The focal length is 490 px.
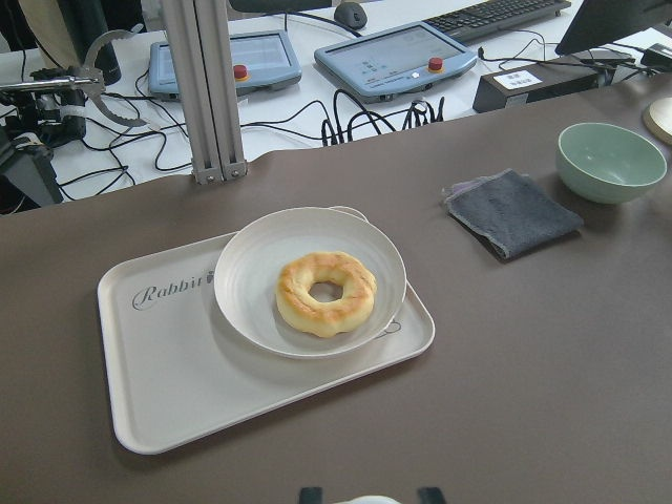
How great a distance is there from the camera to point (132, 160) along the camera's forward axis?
2.732 ft

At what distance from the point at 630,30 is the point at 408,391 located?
33.59 inches

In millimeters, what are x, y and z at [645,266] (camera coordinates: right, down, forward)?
(360, 13, 568)

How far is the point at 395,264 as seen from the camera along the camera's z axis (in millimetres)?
529

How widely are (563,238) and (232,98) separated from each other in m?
0.429

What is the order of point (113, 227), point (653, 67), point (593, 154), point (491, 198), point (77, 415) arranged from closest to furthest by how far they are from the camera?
point (77, 415) < point (113, 227) < point (491, 198) < point (593, 154) < point (653, 67)

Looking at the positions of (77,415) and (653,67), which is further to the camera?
(653,67)

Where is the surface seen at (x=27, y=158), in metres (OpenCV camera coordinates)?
(-0.411, -0.129, 0.648)

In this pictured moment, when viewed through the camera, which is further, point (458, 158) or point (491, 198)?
point (458, 158)

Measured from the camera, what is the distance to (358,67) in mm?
1011

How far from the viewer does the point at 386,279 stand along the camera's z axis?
0.527 m

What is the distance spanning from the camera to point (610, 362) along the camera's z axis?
48.1 cm

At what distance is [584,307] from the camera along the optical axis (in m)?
0.526

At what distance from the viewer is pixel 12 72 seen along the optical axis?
1.006 metres

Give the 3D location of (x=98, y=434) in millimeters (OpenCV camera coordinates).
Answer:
(-204, 154, 418)

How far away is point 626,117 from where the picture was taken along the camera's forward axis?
78.1 centimetres

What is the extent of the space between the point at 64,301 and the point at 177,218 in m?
0.155

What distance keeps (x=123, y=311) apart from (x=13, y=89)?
538 mm

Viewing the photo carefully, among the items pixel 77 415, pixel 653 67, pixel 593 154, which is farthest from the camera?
pixel 653 67

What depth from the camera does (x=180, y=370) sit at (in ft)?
1.505

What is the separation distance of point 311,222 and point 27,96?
0.582 meters

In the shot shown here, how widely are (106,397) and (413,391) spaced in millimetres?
279
